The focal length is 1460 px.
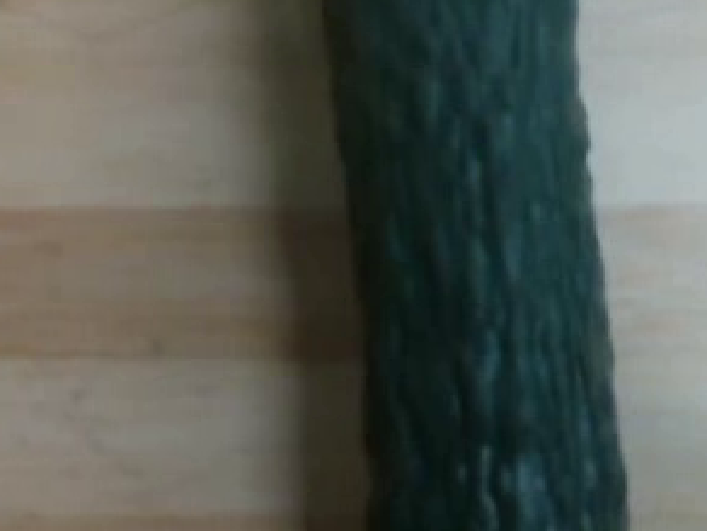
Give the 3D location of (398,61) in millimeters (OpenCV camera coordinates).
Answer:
(6, -26, 192)

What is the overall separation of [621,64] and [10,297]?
0.102 metres

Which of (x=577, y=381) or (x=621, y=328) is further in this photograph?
(x=621, y=328)

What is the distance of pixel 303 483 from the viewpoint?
218 millimetres

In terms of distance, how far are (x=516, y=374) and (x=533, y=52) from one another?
0.142 ft

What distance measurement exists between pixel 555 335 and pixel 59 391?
0.264 feet

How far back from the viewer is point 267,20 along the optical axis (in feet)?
0.784

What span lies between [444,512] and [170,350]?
0.063m

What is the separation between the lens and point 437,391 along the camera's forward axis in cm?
18.2

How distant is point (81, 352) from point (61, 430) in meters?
0.012

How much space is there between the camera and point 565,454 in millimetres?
181

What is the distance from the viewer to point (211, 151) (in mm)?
233

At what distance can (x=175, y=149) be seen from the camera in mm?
233

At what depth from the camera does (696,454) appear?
217mm

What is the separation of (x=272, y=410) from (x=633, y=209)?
0.064m

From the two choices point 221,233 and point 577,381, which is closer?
point 577,381

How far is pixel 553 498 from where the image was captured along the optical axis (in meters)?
0.178

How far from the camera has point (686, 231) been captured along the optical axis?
227 millimetres

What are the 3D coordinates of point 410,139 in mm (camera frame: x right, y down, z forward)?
(7, -16, 190)

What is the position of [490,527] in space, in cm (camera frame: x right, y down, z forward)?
(1.7, 3.2, 17.6)

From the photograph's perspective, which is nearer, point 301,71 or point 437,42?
point 437,42
